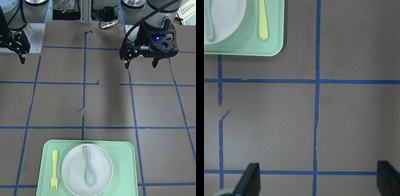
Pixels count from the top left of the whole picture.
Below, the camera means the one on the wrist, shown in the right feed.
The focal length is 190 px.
### Determine the axial distance between the fingertips and the fork @ (263, 17).
33.6 centimetres.

### Relative to the gripper, how far over to the left or right is the fork @ (263, 17)?
Left by 11.1 centimetres.

### Along the hand's up/down axis, how far is the fork @ (263, 17) from the gripper's pointing line?
Up by 21.9 centimetres.

